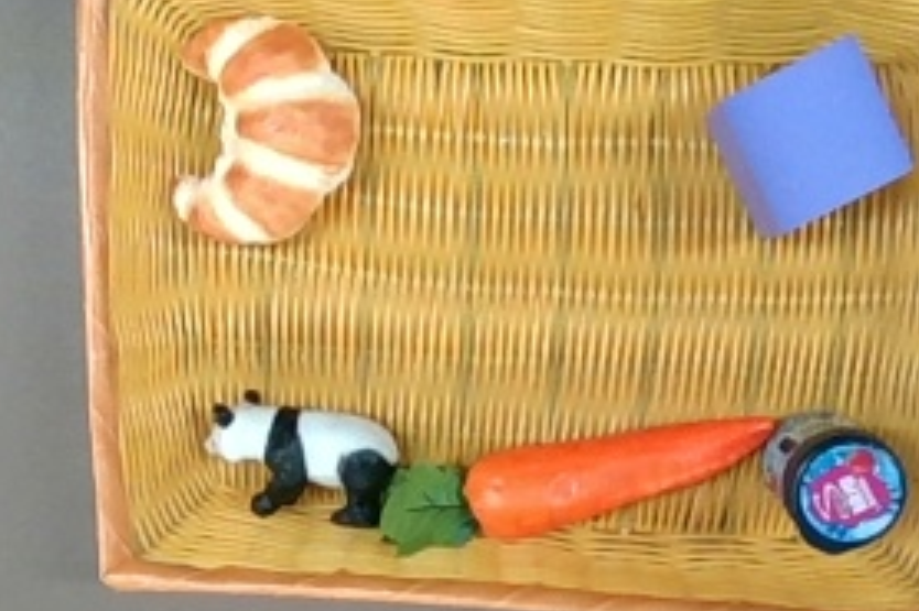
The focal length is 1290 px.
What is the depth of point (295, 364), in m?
0.62
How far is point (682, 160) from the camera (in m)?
0.59
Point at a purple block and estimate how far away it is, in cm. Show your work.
Location: (811, 133)
Edge pixels: (731, 178), (887, 99)
Size in pixels = √((887 - 731)² + (178 - 99)²) = 175 px
True size ≈ 6.9 cm
Distance = focal length · true size / size in pixels = 1290 · 6.9 / 175 = 50.9 cm
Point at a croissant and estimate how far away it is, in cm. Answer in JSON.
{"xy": [266, 127], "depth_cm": 55.5}
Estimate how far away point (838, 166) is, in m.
0.52
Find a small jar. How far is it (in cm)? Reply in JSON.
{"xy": [838, 490], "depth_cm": 52.1}
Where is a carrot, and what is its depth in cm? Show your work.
Location: (619, 473)
Edge pixels: (466, 500), (750, 458)
Size in pixels = √((750 - 466)² + (500 - 458)²) = 287 px
True size ≈ 13.3 cm
Distance = focal length · true size / size in pixels = 1290 · 13.3 / 287 = 59.8 cm
